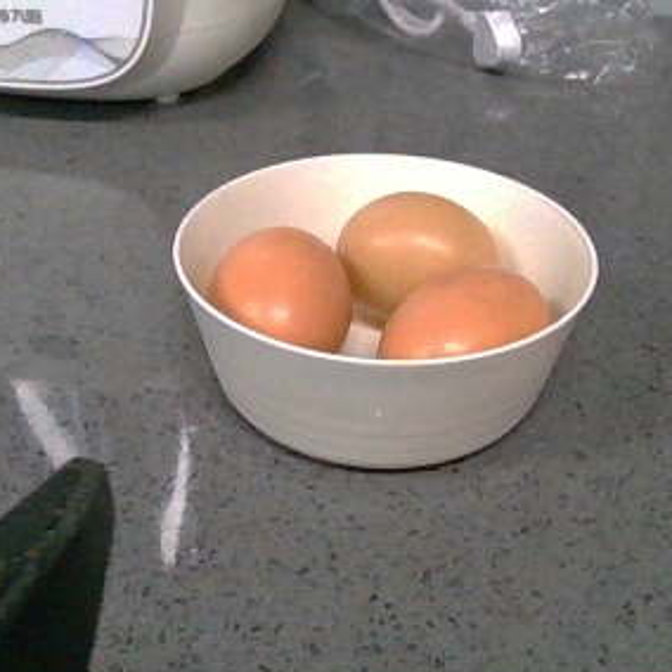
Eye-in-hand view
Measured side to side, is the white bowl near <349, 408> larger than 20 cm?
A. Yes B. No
B
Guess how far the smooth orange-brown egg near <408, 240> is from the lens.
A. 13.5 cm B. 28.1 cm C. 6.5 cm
B
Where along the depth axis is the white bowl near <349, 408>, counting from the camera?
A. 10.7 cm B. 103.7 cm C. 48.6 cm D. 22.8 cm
D
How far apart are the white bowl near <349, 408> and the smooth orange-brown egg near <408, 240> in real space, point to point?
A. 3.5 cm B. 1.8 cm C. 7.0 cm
C
